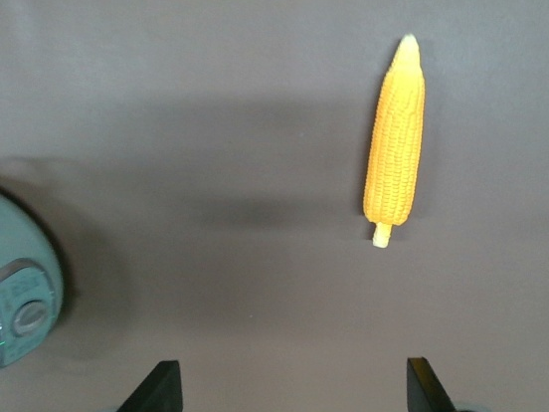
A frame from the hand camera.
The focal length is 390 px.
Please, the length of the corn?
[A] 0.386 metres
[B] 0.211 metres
B
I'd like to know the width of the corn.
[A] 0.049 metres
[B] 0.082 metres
A
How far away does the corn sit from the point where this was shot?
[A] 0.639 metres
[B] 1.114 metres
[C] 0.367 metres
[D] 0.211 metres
C
